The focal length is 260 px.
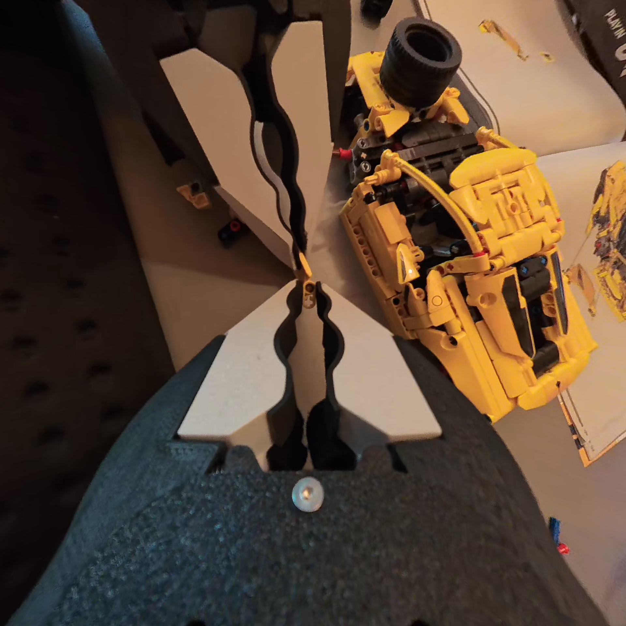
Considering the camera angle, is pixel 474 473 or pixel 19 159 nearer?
pixel 474 473

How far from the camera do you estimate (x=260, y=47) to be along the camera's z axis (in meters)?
0.109

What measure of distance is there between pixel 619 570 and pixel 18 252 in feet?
1.542

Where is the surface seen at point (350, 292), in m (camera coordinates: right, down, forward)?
(0.027, -0.015, 0.187)

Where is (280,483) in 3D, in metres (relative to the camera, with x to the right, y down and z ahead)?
(-0.006, 0.033, 0.051)

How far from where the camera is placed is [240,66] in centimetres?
11.6

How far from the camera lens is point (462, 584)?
3.9 cm

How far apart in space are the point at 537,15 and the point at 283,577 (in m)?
0.491

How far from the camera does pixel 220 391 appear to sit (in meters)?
0.074

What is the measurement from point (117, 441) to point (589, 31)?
0.549m

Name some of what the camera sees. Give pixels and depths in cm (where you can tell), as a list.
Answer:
- black tyre (420, 64): 14.4 cm
- open instruction booklet (592, 210): 22.3 cm
- small yellow connector (309, 298)

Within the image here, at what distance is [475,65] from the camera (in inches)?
9.30

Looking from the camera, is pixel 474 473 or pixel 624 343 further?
pixel 624 343

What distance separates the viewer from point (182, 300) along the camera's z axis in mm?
156

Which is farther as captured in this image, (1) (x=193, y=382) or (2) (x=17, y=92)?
(2) (x=17, y=92)

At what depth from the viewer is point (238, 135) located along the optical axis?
106mm

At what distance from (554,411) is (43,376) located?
34.5 cm

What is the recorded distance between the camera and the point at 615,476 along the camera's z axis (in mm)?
231
